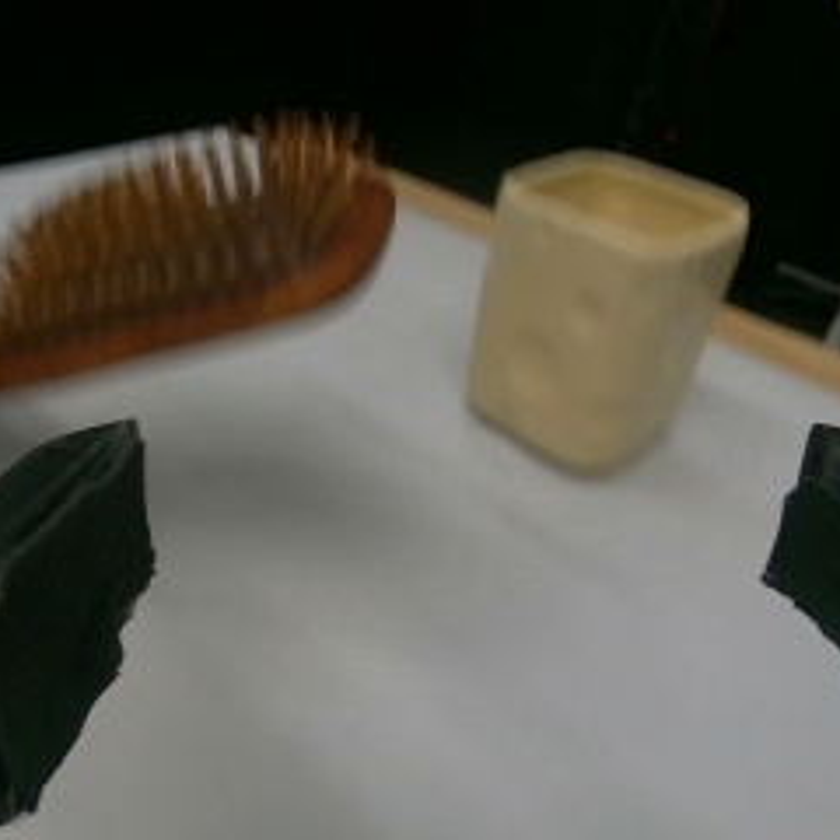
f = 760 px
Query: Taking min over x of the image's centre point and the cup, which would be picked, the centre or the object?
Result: The centre
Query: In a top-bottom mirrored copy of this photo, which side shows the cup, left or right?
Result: Right
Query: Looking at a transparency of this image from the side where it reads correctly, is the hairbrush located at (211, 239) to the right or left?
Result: Left
